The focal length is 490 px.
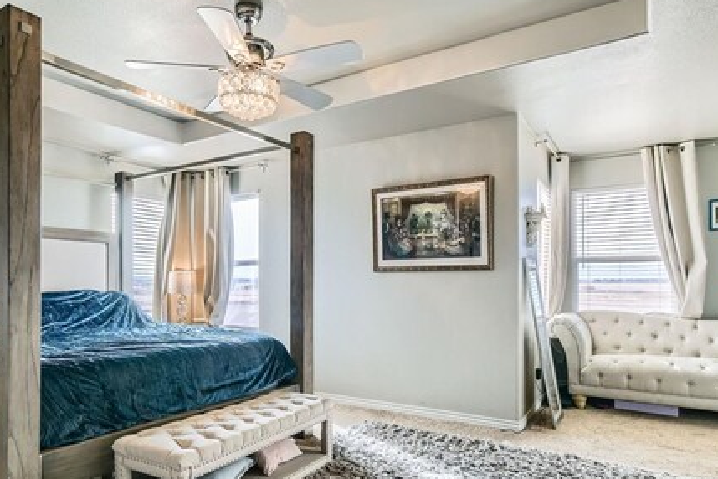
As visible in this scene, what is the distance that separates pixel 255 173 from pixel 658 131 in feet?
12.9

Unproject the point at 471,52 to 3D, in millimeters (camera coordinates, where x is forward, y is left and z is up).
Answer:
(3387, -707, 1197)

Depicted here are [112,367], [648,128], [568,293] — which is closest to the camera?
[112,367]

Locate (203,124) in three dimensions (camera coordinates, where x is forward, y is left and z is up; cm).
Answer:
(455, 147, 106)

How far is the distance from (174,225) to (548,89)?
393 centimetres

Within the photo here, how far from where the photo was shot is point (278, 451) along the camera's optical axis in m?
2.73

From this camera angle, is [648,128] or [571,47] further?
[648,128]

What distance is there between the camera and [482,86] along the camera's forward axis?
11.6 feet

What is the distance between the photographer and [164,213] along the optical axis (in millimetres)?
5507

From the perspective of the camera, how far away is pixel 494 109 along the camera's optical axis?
4.01 m

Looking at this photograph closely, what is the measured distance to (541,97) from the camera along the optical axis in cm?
382

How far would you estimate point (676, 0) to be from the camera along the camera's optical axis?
2671 mm

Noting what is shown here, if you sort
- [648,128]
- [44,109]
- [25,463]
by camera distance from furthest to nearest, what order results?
1. [648,128]
2. [44,109]
3. [25,463]

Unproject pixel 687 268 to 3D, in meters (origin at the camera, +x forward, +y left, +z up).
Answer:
(5.12, -3.16, -0.31)

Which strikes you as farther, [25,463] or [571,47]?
[571,47]

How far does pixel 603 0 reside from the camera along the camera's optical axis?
2.97m

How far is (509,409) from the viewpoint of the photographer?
12.9 feet

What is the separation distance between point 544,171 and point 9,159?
4.77 meters

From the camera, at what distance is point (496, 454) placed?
323 centimetres

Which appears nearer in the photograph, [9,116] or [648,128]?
[9,116]

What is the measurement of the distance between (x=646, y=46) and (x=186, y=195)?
440 centimetres

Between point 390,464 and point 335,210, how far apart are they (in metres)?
2.61

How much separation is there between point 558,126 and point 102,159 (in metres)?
4.37
